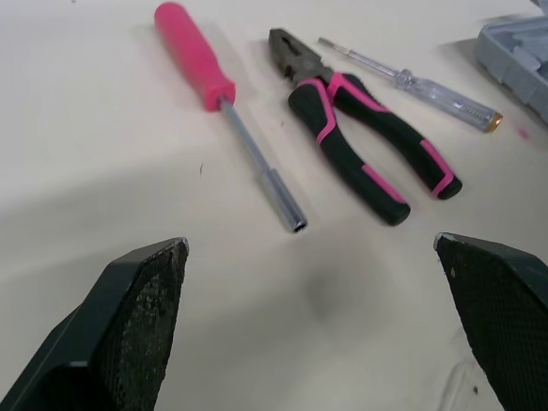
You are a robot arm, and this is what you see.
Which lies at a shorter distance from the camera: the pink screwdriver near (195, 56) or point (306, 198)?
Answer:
Point (306, 198)
